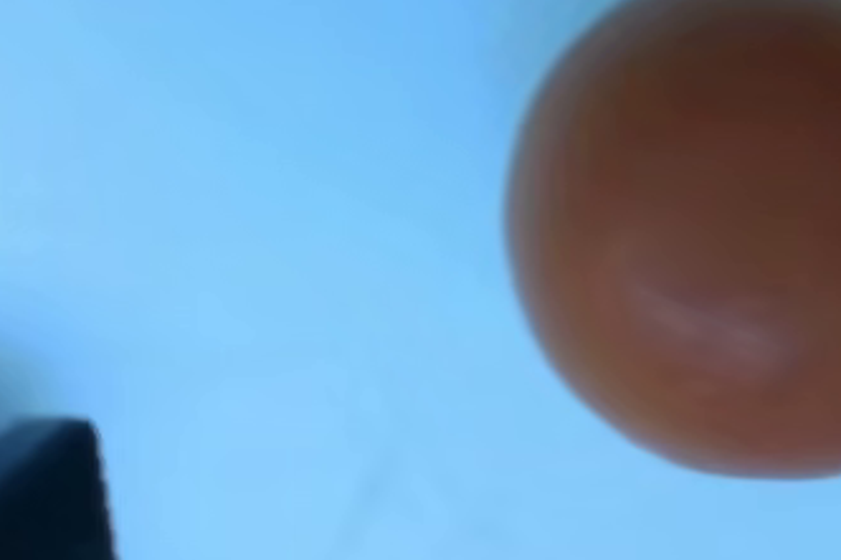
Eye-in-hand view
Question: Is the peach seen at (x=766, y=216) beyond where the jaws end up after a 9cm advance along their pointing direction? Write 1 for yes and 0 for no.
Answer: 0

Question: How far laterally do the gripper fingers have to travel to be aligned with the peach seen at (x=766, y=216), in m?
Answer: right: 0.011

